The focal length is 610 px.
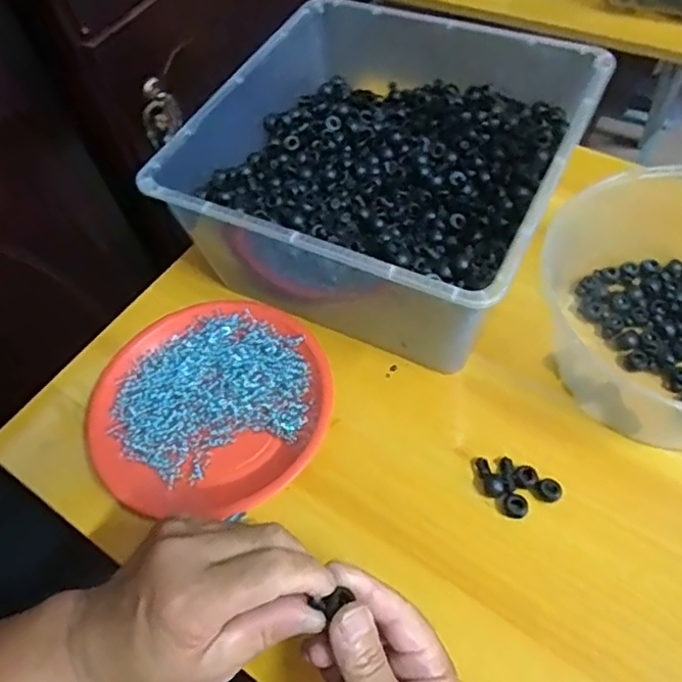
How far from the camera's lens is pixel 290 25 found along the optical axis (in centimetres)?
59.1

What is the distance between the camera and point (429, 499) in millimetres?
461

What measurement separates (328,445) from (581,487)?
7.66 inches

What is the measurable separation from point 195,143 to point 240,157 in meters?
0.058

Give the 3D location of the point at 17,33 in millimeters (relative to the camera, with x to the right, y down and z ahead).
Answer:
(-268, -256, 504)

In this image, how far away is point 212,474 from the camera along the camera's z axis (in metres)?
0.484

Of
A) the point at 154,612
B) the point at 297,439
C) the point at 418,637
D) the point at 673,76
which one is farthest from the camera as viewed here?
the point at 673,76

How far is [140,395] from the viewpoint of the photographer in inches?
20.25

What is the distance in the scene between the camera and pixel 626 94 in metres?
1.416

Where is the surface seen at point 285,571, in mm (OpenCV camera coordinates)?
(-26, 107, 285)

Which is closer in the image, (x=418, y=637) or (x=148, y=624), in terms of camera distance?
(x=148, y=624)

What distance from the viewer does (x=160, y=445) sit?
1.619ft

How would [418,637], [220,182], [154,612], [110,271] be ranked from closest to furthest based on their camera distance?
[154,612] → [418,637] → [220,182] → [110,271]

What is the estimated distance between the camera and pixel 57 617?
0.323m

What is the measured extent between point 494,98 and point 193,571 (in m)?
0.501

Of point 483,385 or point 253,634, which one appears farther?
point 483,385

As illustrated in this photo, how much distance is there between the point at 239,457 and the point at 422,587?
0.172 metres

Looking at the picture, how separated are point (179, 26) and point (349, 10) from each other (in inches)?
6.96

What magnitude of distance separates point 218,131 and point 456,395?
0.312 metres

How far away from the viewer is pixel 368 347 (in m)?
0.544

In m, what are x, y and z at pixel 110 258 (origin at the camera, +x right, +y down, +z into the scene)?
(-0.284, -0.102, 0.752)

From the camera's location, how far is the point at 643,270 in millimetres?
550

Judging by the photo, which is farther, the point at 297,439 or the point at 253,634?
the point at 297,439
